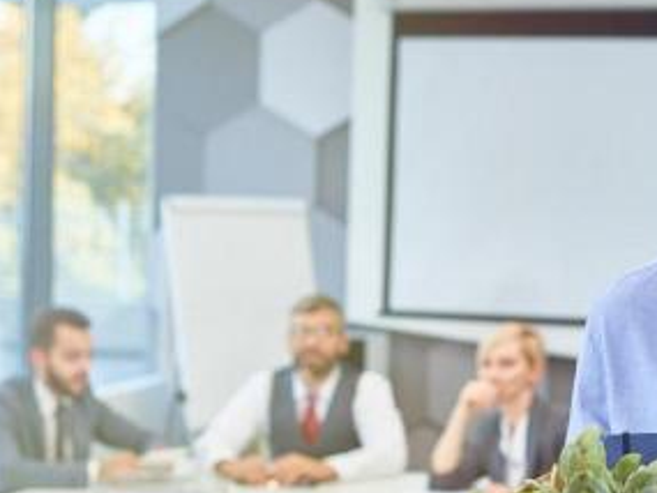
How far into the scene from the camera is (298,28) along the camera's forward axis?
6411mm

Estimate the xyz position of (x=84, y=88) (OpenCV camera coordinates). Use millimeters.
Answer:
(-1051, -681, 6286)

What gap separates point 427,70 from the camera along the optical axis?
19.7 ft

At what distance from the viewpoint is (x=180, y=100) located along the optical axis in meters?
6.62

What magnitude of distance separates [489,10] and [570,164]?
73 centimetres

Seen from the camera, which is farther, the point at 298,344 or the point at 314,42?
the point at 314,42

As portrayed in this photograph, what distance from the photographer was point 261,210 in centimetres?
592

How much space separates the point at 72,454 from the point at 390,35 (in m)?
2.38

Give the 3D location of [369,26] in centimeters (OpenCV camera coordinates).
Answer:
(18, -95, 613)

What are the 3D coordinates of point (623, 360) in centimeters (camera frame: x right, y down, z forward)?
(25, 10, 120)

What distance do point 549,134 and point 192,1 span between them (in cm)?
182

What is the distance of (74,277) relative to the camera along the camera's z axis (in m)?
6.30

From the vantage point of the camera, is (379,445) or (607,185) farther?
(607,185)

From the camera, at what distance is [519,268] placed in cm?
591

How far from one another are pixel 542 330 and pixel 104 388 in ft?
6.40

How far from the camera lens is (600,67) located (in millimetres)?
5747

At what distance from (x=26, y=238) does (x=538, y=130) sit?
2157 millimetres

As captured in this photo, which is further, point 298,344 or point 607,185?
point 607,185

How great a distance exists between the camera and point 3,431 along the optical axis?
4365 millimetres

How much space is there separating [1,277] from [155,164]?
1.13 m

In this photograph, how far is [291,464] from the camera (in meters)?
3.98
